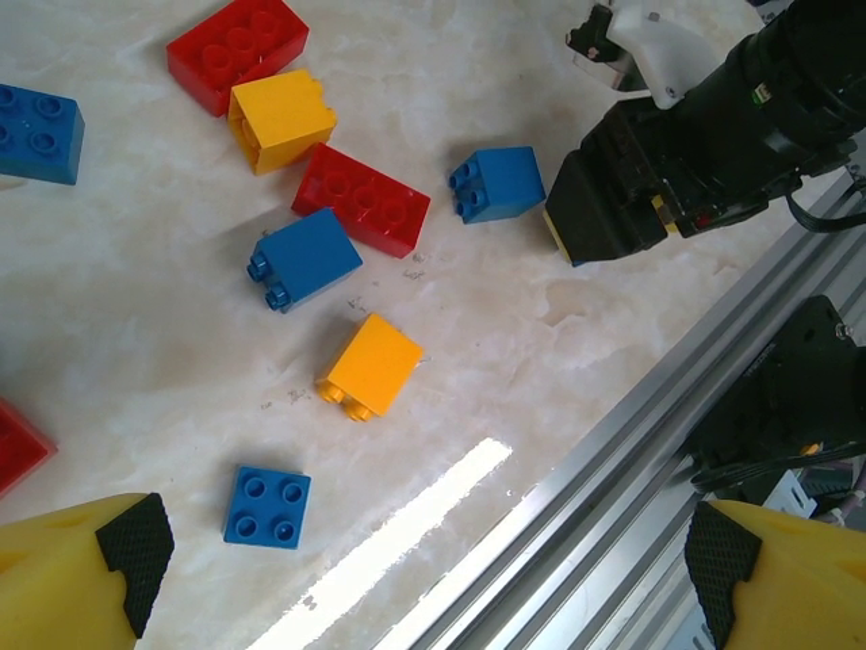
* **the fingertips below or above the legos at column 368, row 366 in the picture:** below
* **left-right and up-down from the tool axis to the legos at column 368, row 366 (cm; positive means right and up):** [-2.7, -5.0]
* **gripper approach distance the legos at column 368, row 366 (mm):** 142
